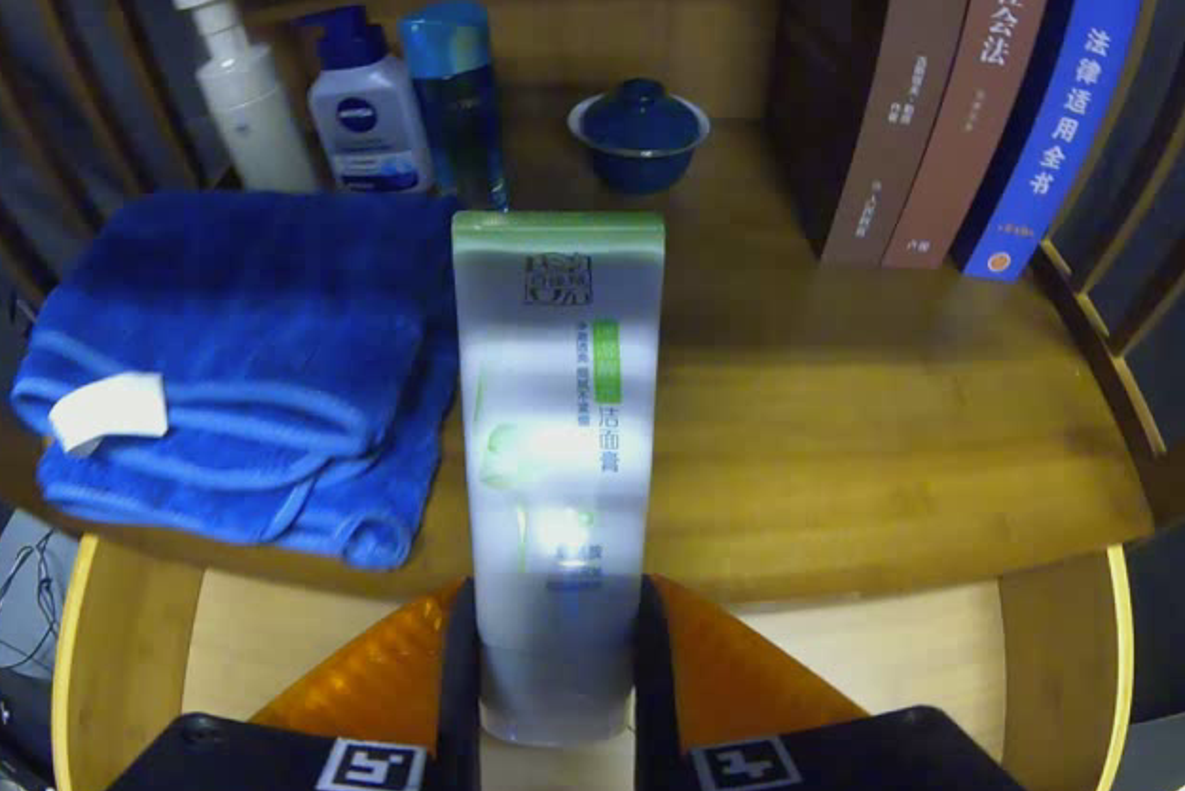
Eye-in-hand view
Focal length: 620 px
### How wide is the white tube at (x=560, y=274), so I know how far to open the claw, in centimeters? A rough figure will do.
About 3 cm.

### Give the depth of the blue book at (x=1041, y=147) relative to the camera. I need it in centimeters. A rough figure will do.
About 21 cm.

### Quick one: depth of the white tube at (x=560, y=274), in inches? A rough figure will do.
About 4 in.

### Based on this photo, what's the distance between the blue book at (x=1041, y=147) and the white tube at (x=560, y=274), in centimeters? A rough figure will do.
About 27 cm.

